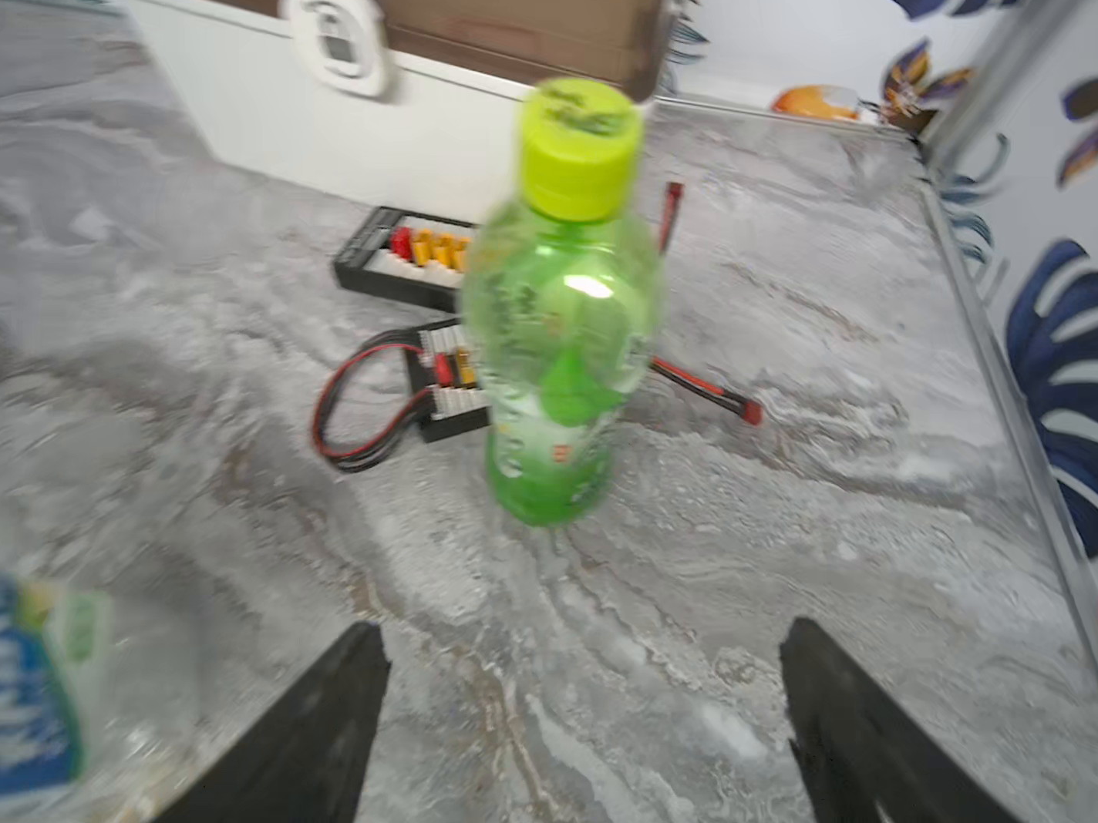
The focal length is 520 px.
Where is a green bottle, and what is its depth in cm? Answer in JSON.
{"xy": [560, 294], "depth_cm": 13.8}
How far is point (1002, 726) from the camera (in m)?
0.263
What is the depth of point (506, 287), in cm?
14.3
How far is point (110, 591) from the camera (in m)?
0.250
